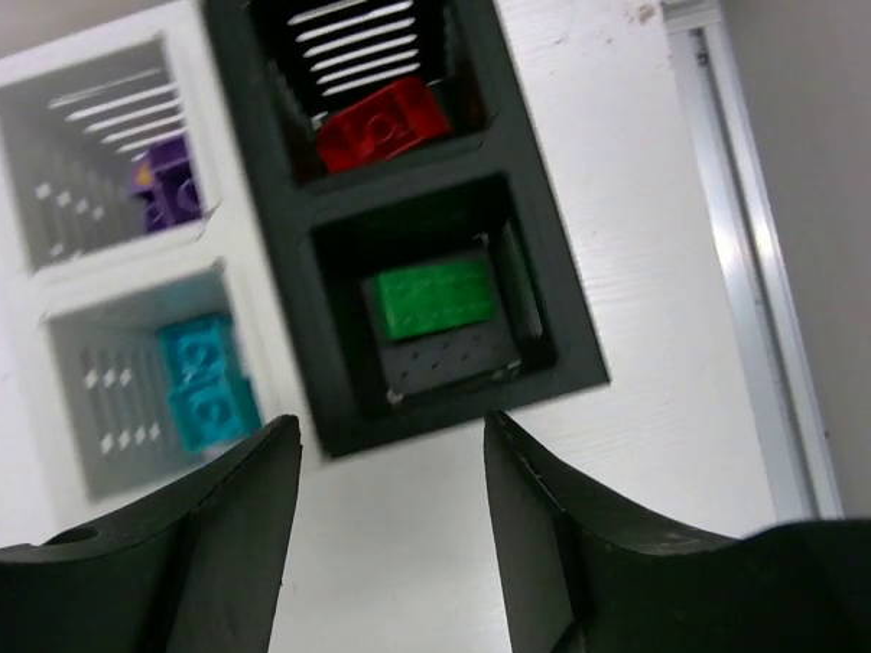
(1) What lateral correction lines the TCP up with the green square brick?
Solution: right by 0.013 m
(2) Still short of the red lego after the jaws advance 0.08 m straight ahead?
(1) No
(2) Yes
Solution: 2
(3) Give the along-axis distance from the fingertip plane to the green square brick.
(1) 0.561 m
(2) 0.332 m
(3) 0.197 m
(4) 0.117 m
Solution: 4
